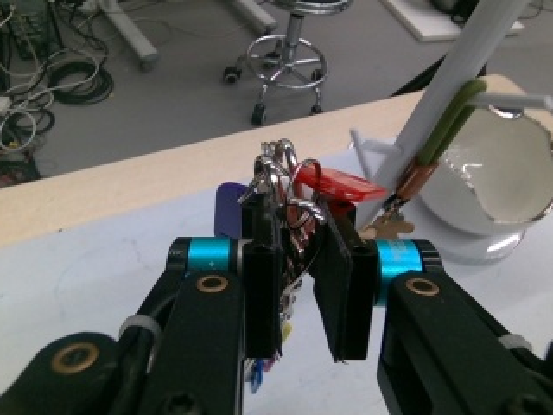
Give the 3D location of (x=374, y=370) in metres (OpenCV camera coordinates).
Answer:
(0.081, 0.136, 0.315)

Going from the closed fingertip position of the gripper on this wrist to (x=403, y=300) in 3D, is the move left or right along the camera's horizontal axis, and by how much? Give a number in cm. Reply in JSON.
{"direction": "right", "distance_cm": 1.8}

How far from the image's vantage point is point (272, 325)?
8.4 centimetres

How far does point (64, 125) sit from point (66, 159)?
0.15 metres

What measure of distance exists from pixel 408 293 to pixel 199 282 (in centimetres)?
3.9

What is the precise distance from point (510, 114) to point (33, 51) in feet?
5.00

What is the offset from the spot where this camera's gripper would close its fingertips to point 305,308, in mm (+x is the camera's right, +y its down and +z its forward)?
(21, 82, 222)

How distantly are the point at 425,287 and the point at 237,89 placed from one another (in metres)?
1.50

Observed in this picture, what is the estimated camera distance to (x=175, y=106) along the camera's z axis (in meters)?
1.37

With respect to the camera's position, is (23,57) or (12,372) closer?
(12,372)

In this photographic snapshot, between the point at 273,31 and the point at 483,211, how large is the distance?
155.5 cm

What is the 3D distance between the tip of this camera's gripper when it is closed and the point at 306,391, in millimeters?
230

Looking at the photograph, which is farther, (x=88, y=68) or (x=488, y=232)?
(x=88, y=68)

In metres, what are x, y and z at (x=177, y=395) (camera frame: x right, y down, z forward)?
(-0.012, 0.023, 0.046)

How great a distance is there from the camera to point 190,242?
0.09 metres

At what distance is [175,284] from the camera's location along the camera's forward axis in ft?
0.26

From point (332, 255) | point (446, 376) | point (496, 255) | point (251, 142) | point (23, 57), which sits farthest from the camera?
point (23, 57)

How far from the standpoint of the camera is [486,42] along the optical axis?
0.20 meters

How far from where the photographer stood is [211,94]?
1435 millimetres

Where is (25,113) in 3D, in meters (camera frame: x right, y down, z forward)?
(-0.831, -0.311, 1.195)

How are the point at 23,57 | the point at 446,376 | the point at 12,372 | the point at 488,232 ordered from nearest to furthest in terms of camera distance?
the point at 446,376 < the point at 12,372 < the point at 488,232 < the point at 23,57

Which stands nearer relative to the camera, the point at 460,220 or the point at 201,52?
the point at 460,220

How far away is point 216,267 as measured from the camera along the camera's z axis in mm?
83

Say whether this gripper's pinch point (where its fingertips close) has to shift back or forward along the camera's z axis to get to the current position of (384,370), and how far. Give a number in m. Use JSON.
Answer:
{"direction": "back", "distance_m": 0.037}

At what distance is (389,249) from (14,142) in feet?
4.52

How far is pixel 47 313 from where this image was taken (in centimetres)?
29.3

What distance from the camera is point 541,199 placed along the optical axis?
36.8 centimetres
